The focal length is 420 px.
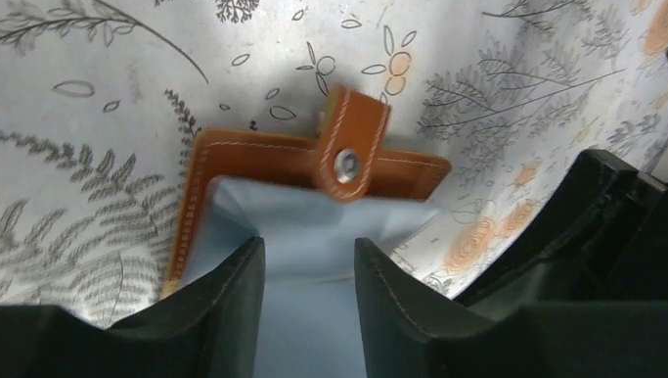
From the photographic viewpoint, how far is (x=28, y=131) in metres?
0.10

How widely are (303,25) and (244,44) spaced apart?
0.063 feet

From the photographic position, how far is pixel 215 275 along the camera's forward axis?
0.10 metres

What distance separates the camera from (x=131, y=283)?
14.1cm

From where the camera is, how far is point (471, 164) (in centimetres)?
21.4

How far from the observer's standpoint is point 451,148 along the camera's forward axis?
0.20 meters

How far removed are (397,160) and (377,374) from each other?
0.306ft

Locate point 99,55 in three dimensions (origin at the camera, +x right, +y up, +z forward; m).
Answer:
(-0.058, 0.033, 0.100)

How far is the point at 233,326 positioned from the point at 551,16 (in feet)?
0.60

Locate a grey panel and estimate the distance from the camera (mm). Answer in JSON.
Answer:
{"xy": [307, 232], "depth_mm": 155}

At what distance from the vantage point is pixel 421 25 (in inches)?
5.88

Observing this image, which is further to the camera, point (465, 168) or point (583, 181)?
point (465, 168)

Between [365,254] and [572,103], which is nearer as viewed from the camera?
[365,254]

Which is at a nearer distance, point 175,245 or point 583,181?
point 175,245

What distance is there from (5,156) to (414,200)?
143mm

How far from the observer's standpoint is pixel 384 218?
17.0 cm

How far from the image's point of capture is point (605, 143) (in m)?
0.29

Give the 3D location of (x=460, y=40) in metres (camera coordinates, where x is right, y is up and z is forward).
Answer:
(0.049, 0.057, 0.164)
